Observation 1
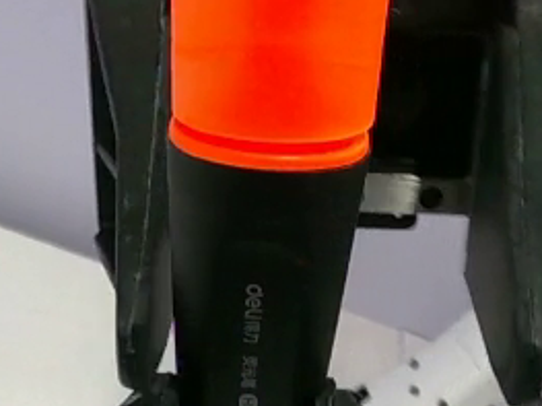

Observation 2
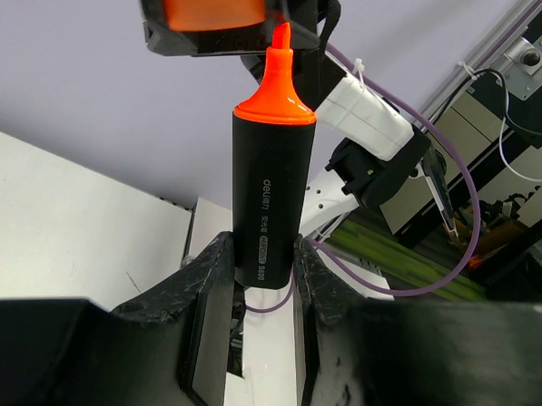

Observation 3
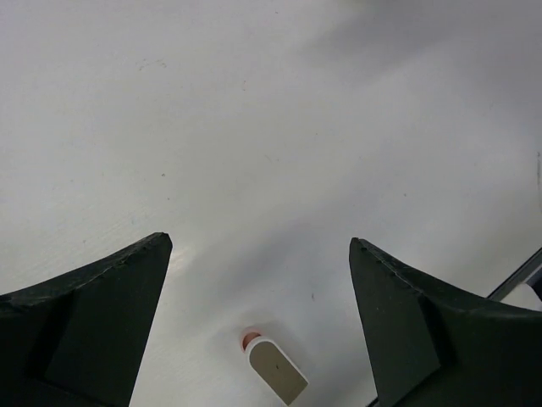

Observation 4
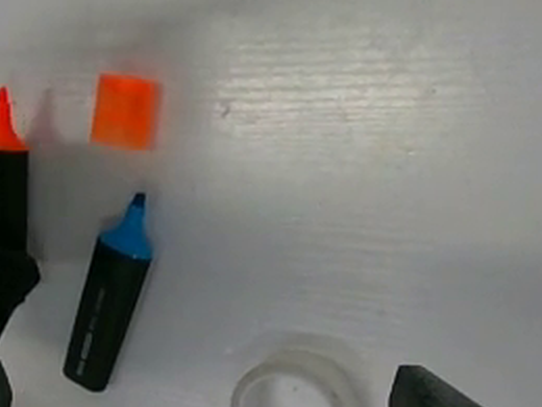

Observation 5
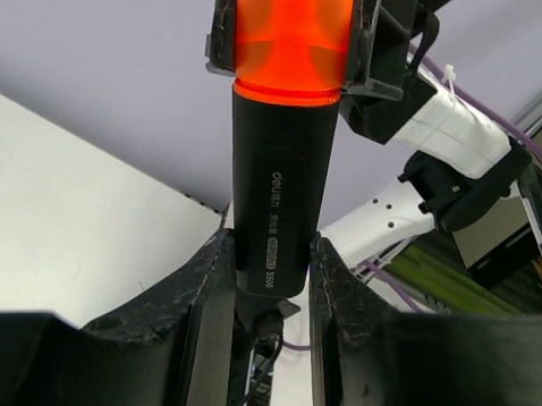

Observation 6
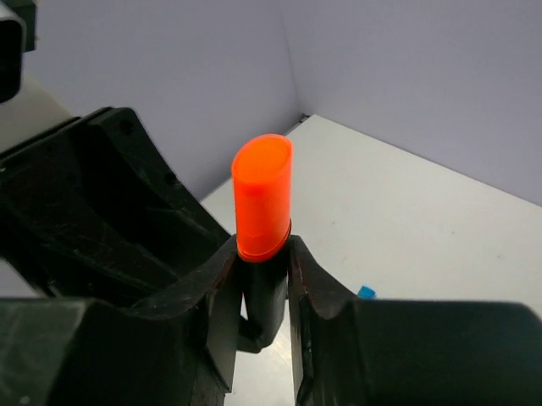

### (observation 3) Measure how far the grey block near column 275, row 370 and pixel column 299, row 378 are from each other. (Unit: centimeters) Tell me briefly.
Just about 2.2 cm.

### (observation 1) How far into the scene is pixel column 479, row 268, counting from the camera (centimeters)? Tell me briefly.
It's 15.6 cm away.

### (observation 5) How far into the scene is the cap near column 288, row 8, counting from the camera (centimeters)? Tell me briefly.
Its depth is about 9.5 cm.

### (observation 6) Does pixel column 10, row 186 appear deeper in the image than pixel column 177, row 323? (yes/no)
yes

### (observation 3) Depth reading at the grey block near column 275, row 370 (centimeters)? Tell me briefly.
I'd estimate 25.8 cm.

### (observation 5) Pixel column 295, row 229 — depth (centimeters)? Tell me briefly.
13.5 cm or so.

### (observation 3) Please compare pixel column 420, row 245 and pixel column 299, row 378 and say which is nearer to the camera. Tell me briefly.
That's pixel column 299, row 378.

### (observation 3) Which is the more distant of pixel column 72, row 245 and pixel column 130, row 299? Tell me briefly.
Pixel column 72, row 245 is the farther one.

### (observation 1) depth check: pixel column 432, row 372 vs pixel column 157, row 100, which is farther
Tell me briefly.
The farther one is pixel column 432, row 372.

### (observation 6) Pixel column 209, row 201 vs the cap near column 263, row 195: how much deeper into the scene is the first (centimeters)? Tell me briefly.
The gap is 71.3 cm.

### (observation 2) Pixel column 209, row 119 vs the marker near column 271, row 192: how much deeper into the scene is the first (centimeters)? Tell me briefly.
Just about 59.3 cm.

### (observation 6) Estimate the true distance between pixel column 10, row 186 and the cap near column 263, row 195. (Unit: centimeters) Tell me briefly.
They're about 9.4 cm apart.

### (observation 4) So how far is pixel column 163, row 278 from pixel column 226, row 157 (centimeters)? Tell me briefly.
It's about 6.3 cm.

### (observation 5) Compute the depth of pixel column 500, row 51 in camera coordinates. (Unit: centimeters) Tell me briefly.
Close to 62.5 cm.

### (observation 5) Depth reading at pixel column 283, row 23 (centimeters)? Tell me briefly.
That's 9.7 cm.

